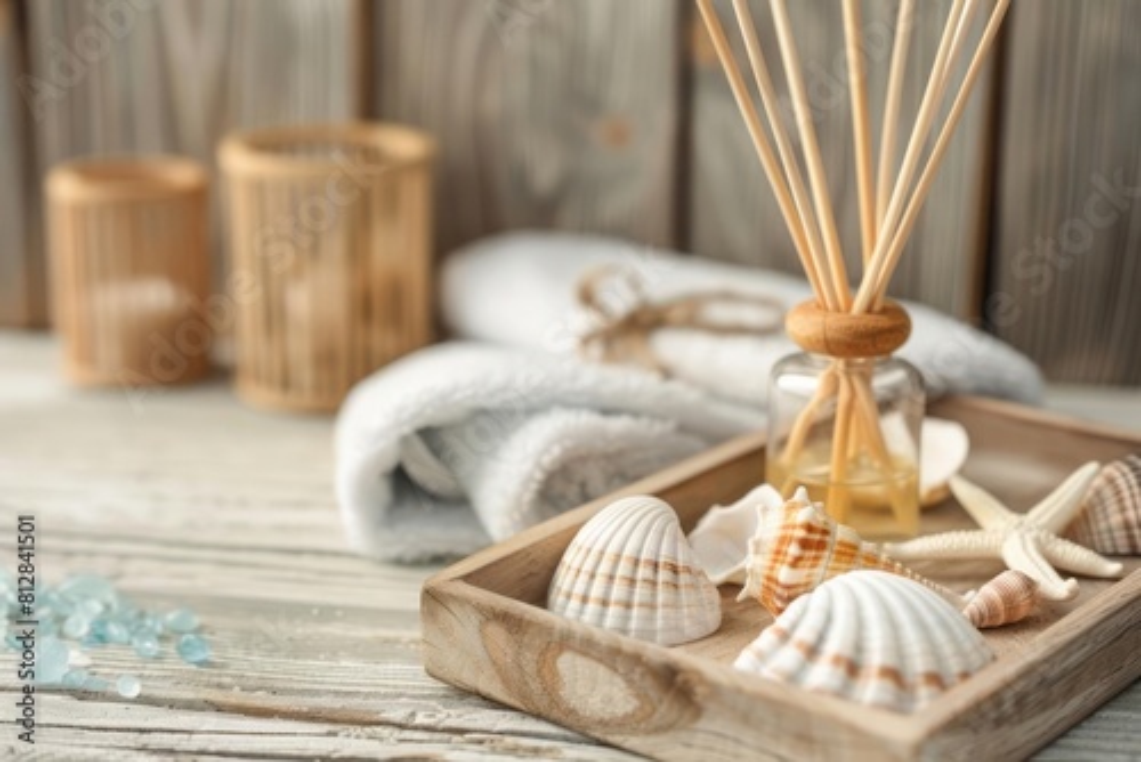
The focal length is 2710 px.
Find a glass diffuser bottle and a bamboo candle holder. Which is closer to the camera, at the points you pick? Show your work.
Glass diffuser bottle: pixel (850, 418), depth ≈ 99.8 cm
Bamboo candle holder: pixel (327, 256), depth ≈ 120.7 cm
Compare the depths: 99.8 < 120.7
Answer: glass diffuser bottle
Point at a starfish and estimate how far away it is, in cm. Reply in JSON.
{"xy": [1018, 537], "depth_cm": 97.9}
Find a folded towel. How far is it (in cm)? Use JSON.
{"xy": [710, 361], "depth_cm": 113.6}
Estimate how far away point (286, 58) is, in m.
1.30
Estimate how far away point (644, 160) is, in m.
1.28
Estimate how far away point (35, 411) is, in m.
1.23
